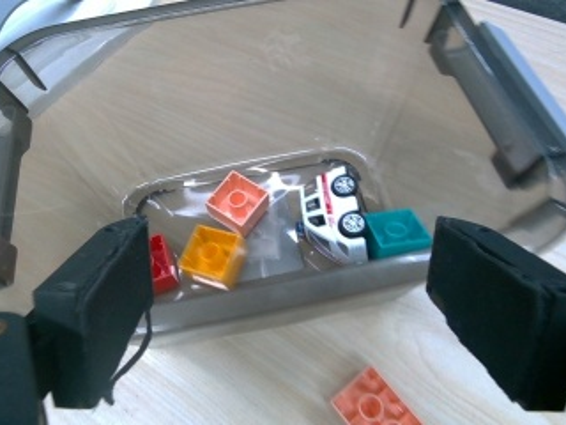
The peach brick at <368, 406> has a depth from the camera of 21 centimetres.
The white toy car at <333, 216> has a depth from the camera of 24 centimetres.
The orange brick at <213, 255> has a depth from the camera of 24 centimetres.
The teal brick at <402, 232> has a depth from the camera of 25 centimetres.
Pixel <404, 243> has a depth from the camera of 23 centimetres.
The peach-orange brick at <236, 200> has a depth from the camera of 27 centimetres.
